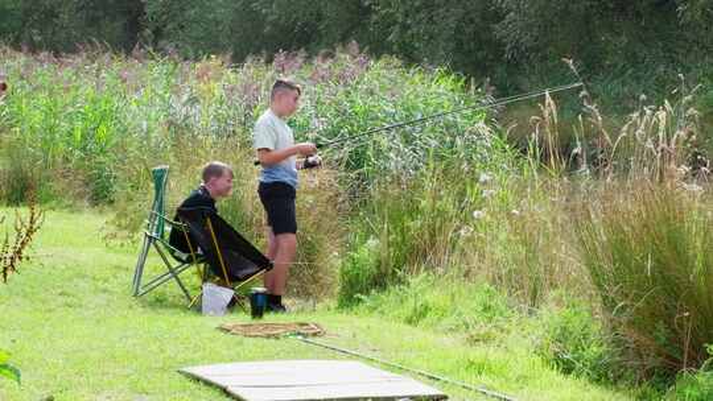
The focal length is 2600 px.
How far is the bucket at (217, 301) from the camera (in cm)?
1700.2
